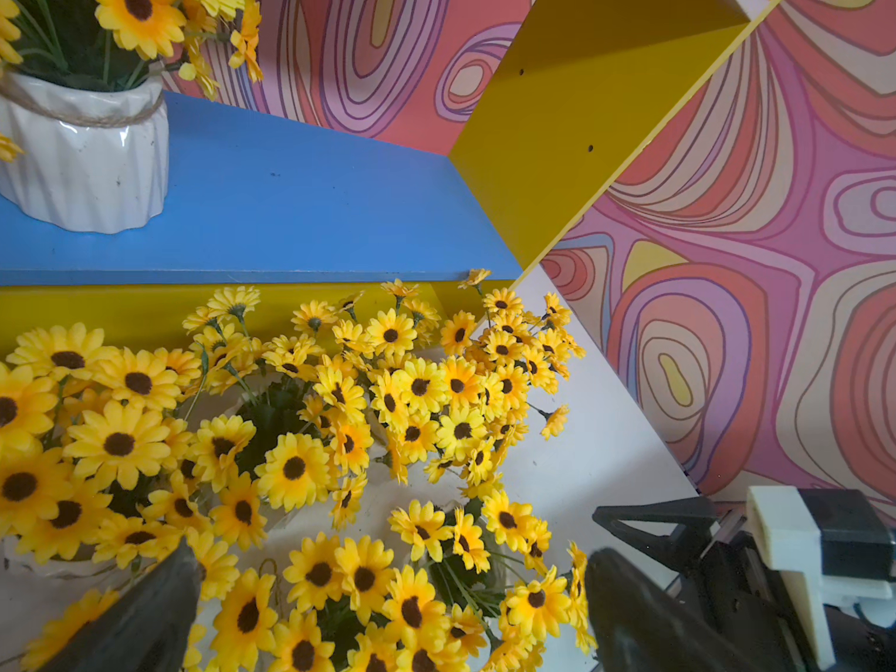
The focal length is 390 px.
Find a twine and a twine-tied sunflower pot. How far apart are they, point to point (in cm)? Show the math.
Twine: at (17, 96), depth ≈ 18.1 cm
Twine-tied sunflower pot: at (88, 177), depth ≈ 21.2 cm
Difference across the image ≈ 2.4 cm
Depth difference = 21.2 − 18.1 = 3.1 cm
Distance = √(difference across the image² + depth difference²) = √(2.4² + 3.1²) = 3.9 cm
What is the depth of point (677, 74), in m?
0.332
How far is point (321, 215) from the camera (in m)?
0.351
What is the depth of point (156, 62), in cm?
21.1
